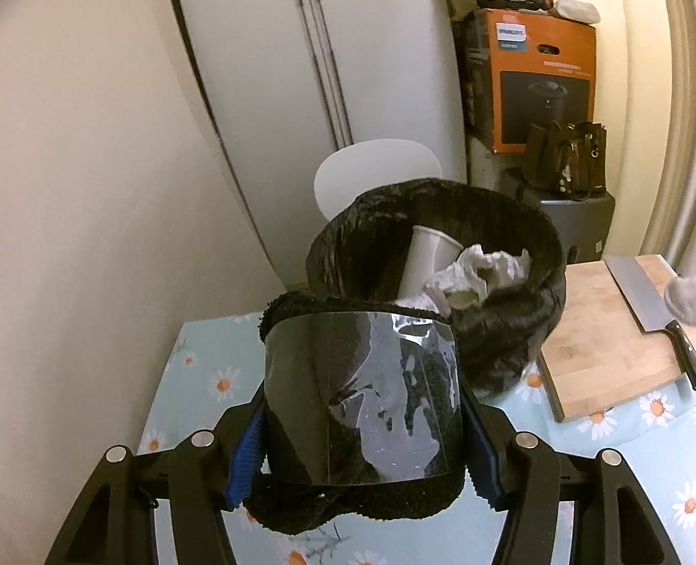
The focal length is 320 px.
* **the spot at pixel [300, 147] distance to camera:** 47.6 inches
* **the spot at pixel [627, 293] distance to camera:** 13.6 inches
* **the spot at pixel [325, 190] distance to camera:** 38.1 inches
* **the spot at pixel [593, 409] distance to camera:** 10.2 inches
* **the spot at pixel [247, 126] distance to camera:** 44.8 inches
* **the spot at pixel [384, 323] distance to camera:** 3.5 inches
